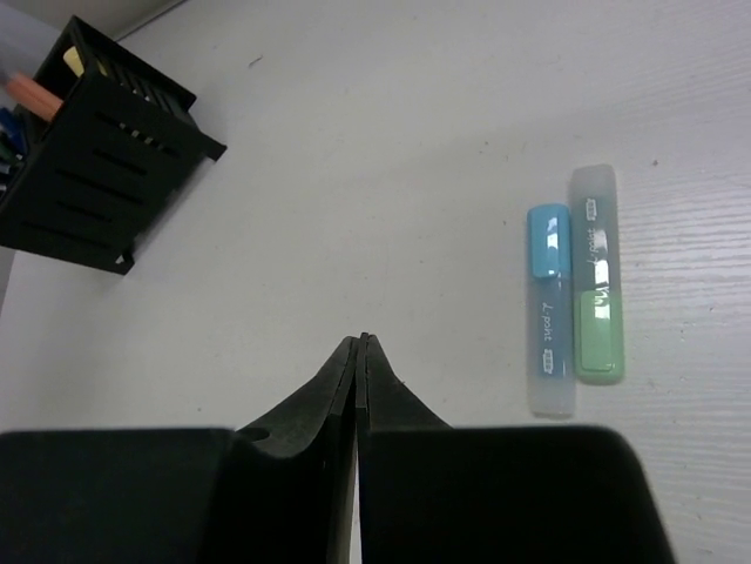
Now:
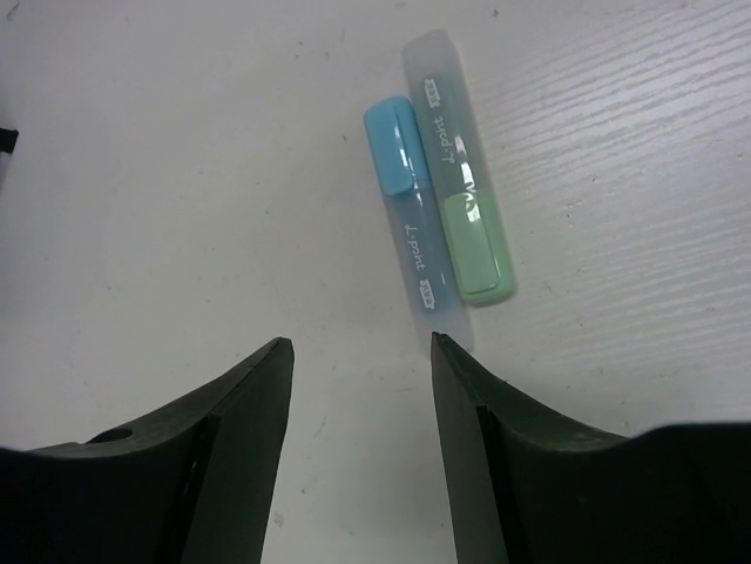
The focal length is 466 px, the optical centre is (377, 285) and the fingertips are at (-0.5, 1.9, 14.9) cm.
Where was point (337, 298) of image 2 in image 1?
[464, 344]
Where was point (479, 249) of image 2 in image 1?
[601, 338]
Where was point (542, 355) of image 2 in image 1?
[633, 438]
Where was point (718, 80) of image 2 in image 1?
out of view
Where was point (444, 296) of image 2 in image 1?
[561, 366]
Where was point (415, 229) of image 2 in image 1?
[551, 308]
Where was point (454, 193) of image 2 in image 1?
[591, 289]
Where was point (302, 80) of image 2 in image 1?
[480, 170]
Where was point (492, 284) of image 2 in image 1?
[605, 368]
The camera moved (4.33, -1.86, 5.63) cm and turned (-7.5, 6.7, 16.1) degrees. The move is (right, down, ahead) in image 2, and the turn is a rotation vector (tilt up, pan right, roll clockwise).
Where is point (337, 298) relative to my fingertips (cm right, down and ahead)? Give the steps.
In image 1: (464, 344)
Lens distortion: small
Corrected for the turn = (464, 344) rotated by (7.5, -6.7, -16.1) degrees = (413, 265)
Parallax in x = 413 − 337 = 76 px
Pixels from centre = 413 − 377 = 36 px
Depth = (focal length × move right − pixels from centre × move ahead) / parallax = (466 × 4.33 − 36 × 5.63) / 76 = (2017.78 − 202.68) / 76 = 1815.1 / 76 = 23.9 cm
Right of the camera = (x − centre x) × depth / focal length = (337 − 377) × 23.9 / 466 = -2.1 cm
Down from the camera = (y − centre y) × depth / focal length = (298 − 285) × 23.9 / 466 = 0.7 cm
From the fingertips = (right, down, depth) − fingertips = (-2.1, 0.7, 23.9) − (-0.5, 1.9, 14.9) = (-1.6, -1.2, 9.0) cm
Between the fingers? no
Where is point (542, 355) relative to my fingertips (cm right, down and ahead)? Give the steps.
In image 1: (633, 438)
Lens distortion: small
Corrected for the turn = (633, 438) rotated by (7.5, -6.7, -16.1) degrees = (583, 304)
Parallax in y = 304 − 355 = -51 px
Pixels from centre = 304 − 285 = 19 px
Depth = (focal length × move down − pixels from centre × move ahead) / parallax = (466 × (-1.86) − 19 × 5.63) / (-51) = (-866.76 − 106.97) / (-51) = -973.73 / (-51) = 19.1 cm
Right of the camera = (x − centre x) × depth / focal length = (542 − 377) × 19.1 / 466 = 6.8 cm
Down from the camera = (y − centre y) × depth / focal length = (355 − 285) × 19.1 / 466 = 2.9 cm
From the fingertips = (right, down, depth) − fingertips = (6.8, 2.9, 19.1) − (-0.5, 1.9, 14.9) = (7.3, 1.0, 4.2) cm
Between the fingers? no
